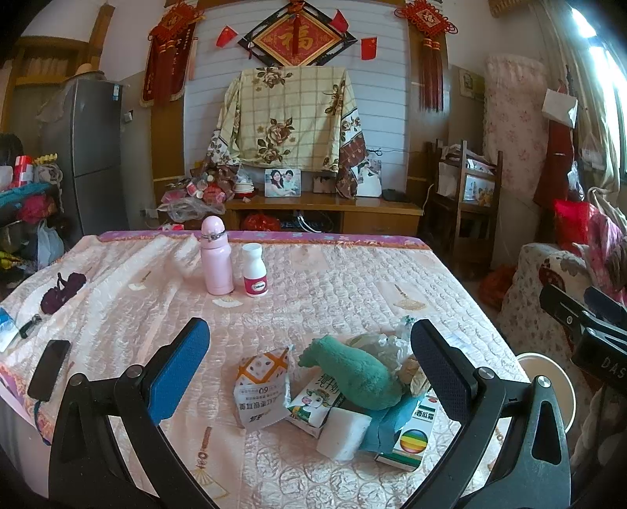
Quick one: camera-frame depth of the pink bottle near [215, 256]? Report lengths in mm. Roughly 462 mm from the viewpoint.
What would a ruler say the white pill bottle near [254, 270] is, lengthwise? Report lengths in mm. Roughly 111 mm.
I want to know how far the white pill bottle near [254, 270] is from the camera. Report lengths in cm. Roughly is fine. The depth is 48 cm.
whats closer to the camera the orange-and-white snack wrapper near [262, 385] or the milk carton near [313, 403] That's the milk carton.
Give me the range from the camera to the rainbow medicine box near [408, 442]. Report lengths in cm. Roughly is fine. It's about 19 cm away.
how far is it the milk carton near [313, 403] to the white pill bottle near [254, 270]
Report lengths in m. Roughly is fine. Estimated: 0.30 m.
